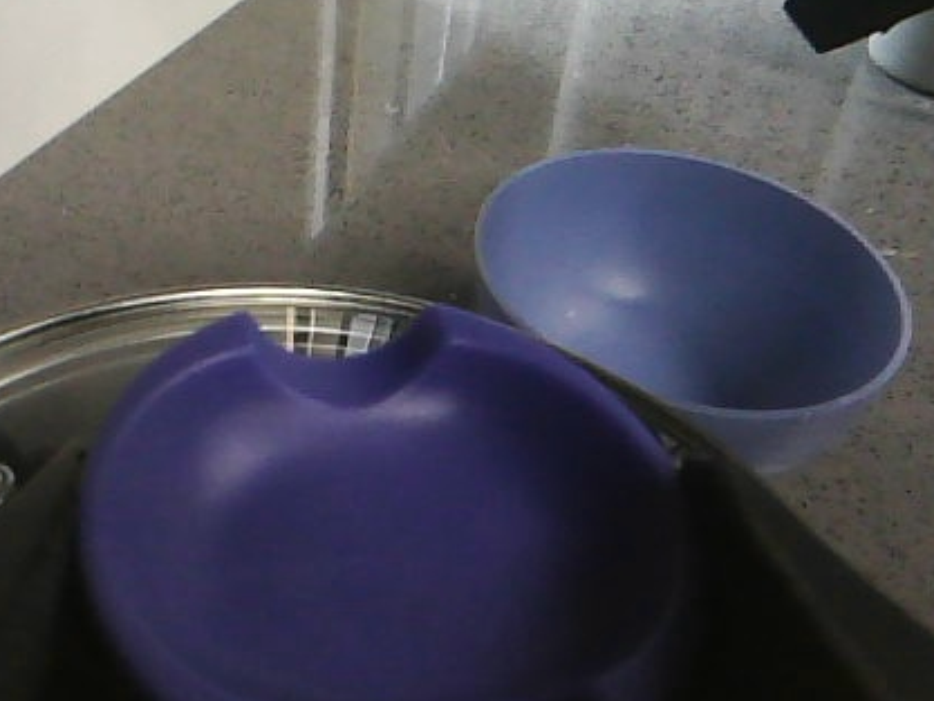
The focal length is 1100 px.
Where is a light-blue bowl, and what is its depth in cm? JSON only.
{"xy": [679, 269], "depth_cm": 45.1}
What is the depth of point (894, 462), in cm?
41.2
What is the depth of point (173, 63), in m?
0.598
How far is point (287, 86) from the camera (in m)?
0.594
